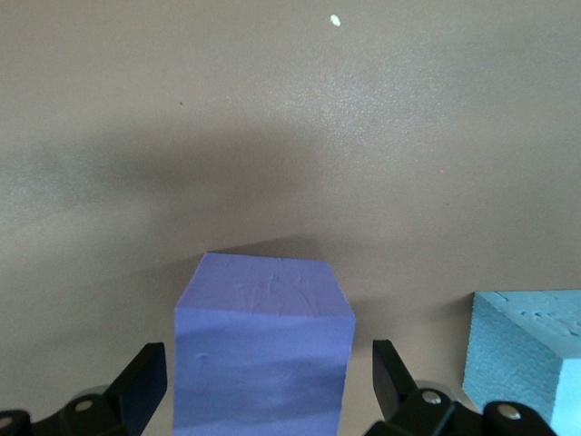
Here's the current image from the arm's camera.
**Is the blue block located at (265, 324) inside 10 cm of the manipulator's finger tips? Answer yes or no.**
yes

